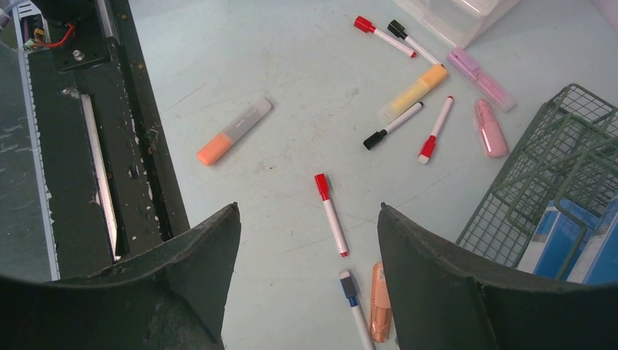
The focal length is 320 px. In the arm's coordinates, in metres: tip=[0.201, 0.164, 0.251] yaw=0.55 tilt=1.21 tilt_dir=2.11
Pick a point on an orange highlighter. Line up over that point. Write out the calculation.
Orange highlighter: at (221, 142)
Spot straight below the gripper: (302, 252)
Error right in the image ≈ -0.103 m
Error up in the image ≈ 0.134 m
Image right, in the arm's axes = (cos(yaw), sin(yaw)) = (cos(0.55), sin(0.55)) = (0.853, 0.523)
Image up, in the arm's axes = (-sin(yaw), cos(yaw)) = (-0.523, 0.853)
Move = error right * image right + error up * image up = -0.103 * (0.853, 0.523) + 0.134 * (-0.523, 0.853) = (-0.158, 0.060) m
New position = tip + move = (0.201, 0.164) + (-0.158, 0.060) = (0.043, 0.224) m
Length of the move = sqrt((-0.158)^2 + 0.060^2) = 0.169 m
Already lined up (within 0.02 m)? 0.169 >= 0.02, so no
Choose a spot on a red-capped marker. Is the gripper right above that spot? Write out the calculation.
Red-capped marker: at (321, 178)
Spot straight below the gripper: (302, 252)
Error right in the image ≈ 0.022 m
Error up in the image ≈ 0.090 m
Image right, in the arm's axes = (cos(yaw), sin(yaw)) = (cos(0.55), sin(0.55)) = (0.853, 0.523)
Image up, in the arm's axes = (-sin(yaw), cos(yaw)) = (-0.523, 0.853)
Move = error right * image right + error up * image up = 0.022 * (0.853, 0.523) + 0.090 * (-0.523, 0.853) = (-0.028, 0.088) m
New position = tip + move = (0.201, 0.164) + (-0.028, 0.088) = (0.173, 0.252) m
Length of the move = sqrt((-0.028)^2 + 0.088^2) = 0.092 m
Lined up (within 0.02 m)? 0.092 >= 0.02, so no
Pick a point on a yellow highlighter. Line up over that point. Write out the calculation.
Yellow highlighter: at (434, 76)
Spot straight below the gripper: (302, 252)
Error right in the image ≈ 0.183 m
Error up in the image ≈ 0.239 m
Image right, in the arm's axes = (cos(yaw), sin(yaw)) = (cos(0.55), sin(0.55)) = (0.853, 0.523)
Image up, in the arm's axes = (-sin(yaw), cos(yaw)) = (-0.523, 0.853)
Move = error right * image right + error up * image up = 0.183 * (0.853, 0.523) + 0.239 * (-0.523, 0.853) = (0.031, 0.300) m
New position = tip + move = (0.201, 0.164) + (0.031, 0.300) = (0.232, 0.464) m
Length of the move = sqrt(0.031^2 + 0.300^2) = 0.302 m
Already lined up (within 0.02 m)? 0.302 >= 0.02, so no
